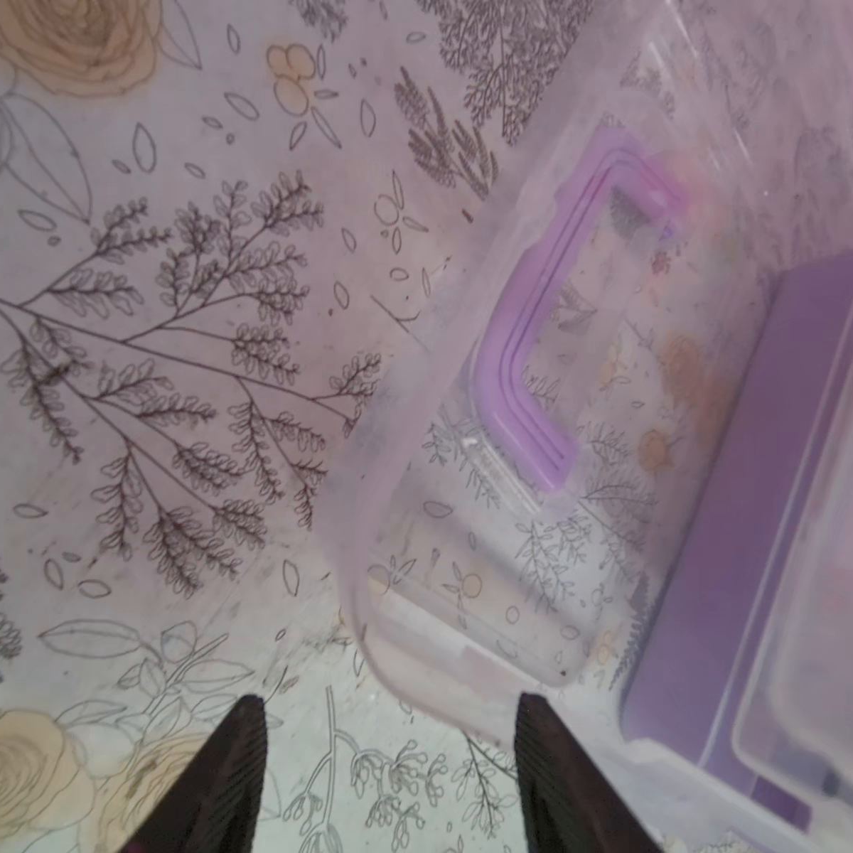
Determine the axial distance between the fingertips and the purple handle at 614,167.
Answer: 15.6 centimetres
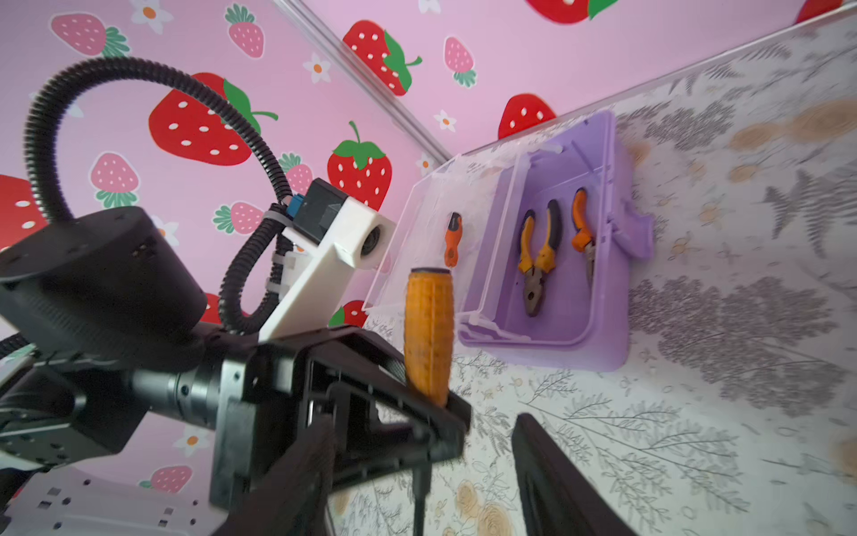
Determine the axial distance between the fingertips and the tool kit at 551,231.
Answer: 29.8 centimetres
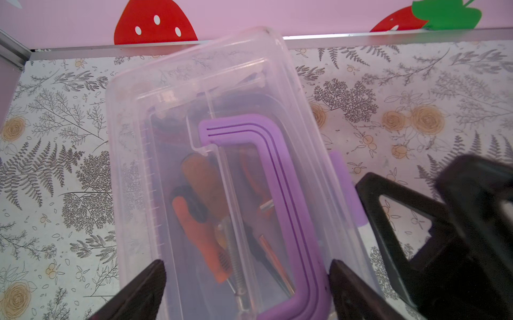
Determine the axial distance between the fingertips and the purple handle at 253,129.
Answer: 5.7 centimetres
